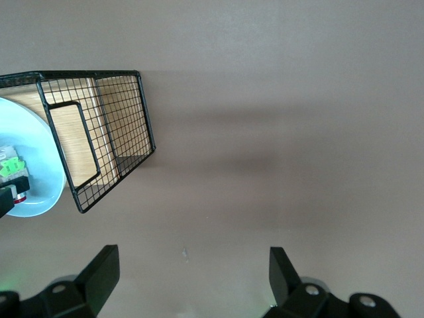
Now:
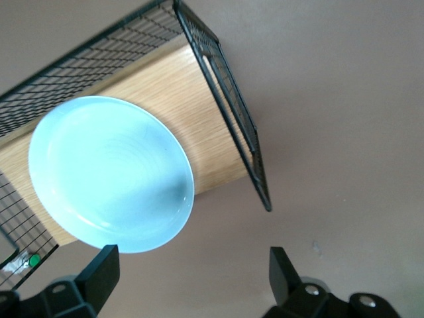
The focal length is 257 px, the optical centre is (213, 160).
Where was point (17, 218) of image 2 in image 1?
out of view
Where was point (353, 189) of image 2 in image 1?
[219, 216]
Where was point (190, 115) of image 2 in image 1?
[74, 131]
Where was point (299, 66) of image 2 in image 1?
[196, 113]
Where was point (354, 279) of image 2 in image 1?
[209, 286]
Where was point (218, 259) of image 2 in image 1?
[108, 241]
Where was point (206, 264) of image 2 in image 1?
[97, 242]
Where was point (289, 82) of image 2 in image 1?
[186, 122]
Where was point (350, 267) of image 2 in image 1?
[208, 276]
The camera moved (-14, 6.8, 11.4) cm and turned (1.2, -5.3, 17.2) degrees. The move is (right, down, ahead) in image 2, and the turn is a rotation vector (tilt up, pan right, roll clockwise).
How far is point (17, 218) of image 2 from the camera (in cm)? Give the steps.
Same point in image 1: out of view, so can't triangulate
Depth by eye: about 53.6 cm
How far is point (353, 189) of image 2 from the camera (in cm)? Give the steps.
Same point in image 1: (219, 216)
Lens distortion: small
Without the rotation = (219, 216) rotated by (-1.2, 5.3, -17.2) degrees = (260, 214)
Disparity in x = 260 - 353 = -93 px
Pixels from centre = 260 - 213 = 47 px
Depth = (focal length * move right - pixels from centre * move ahead) / disparity = (257 * (-14) - 47 * 11.4) / (-93) = (-3598 - 535.8) / (-93) = -4133.8 / (-93) = 44.4 cm
